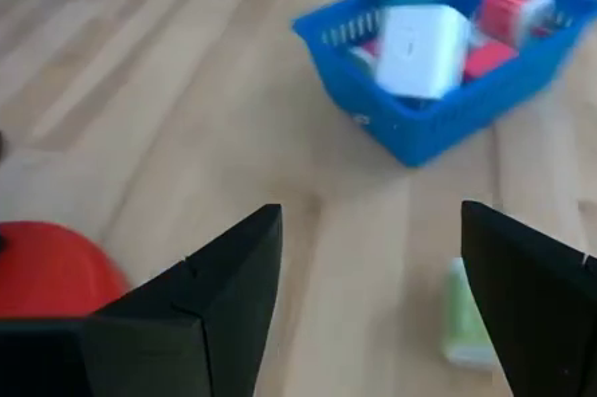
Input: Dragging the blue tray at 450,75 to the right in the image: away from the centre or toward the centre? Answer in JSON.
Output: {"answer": "away from the centre"}
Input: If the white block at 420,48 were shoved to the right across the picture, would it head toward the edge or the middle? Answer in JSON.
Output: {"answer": "the edge"}
